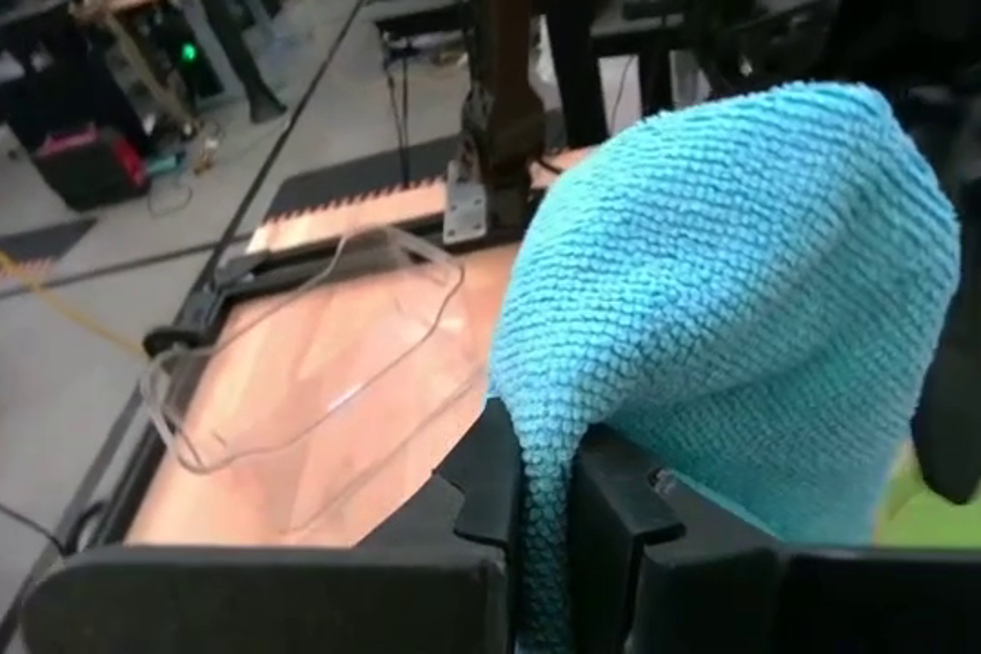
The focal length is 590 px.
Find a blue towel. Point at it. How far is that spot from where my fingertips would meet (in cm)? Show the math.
Where the fingertips would meet: pixel (531, 436), depth ≈ 11.0 cm
Blue towel: pixel (727, 311), depth ≈ 8.5 cm
Forward = object depth − fingertip depth = 8.5 − 11.0 = -2.5 cm
Right of the fingertips ≈ 2.6 cm
Down from the fingertips ≈ -2.2 cm
Distance = √(forward² + right² + down²) = √((-2.5)² + 2.6² + (-2.2)²) = 4.2 cm
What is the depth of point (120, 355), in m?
2.37
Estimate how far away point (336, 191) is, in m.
2.96
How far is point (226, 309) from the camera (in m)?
0.73
